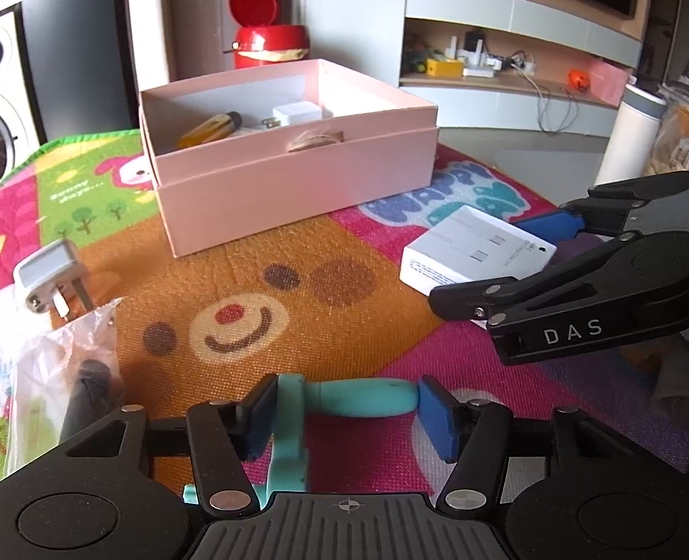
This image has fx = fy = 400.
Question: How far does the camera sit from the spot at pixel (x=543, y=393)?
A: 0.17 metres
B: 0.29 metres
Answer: A: 0.17 metres

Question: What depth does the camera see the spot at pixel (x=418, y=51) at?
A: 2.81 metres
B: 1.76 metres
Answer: B: 1.76 metres

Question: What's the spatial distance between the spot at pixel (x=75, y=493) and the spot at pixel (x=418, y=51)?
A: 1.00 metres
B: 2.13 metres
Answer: B: 2.13 metres

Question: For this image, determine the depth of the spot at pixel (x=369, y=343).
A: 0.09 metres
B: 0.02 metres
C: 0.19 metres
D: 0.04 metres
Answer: C: 0.19 metres

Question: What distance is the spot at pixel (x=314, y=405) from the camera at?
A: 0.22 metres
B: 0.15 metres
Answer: B: 0.15 metres

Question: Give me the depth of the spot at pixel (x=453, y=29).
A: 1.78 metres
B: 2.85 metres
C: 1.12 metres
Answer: A: 1.78 metres

